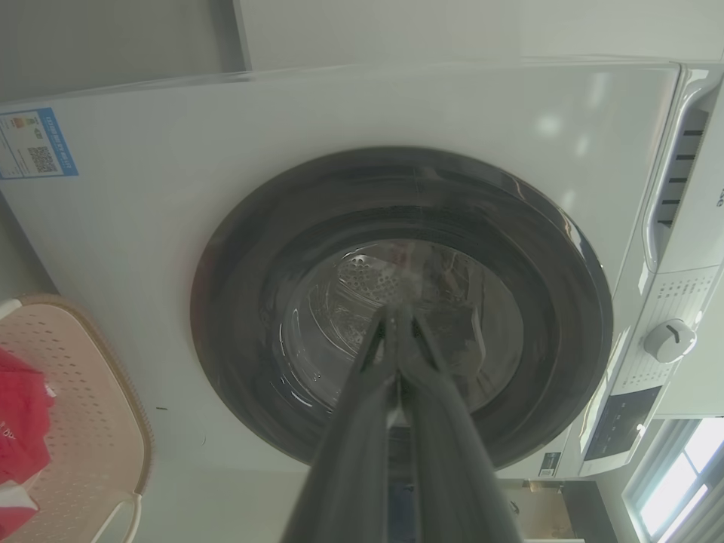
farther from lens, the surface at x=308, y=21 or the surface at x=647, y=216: The surface at x=308, y=21
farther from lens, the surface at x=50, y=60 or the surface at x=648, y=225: The surface at x=50, y=60
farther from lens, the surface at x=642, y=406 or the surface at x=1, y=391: The surface at x=642, y=406
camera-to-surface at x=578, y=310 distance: 34.8 centimeters
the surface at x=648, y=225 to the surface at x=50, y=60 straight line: 77.2 centimeters
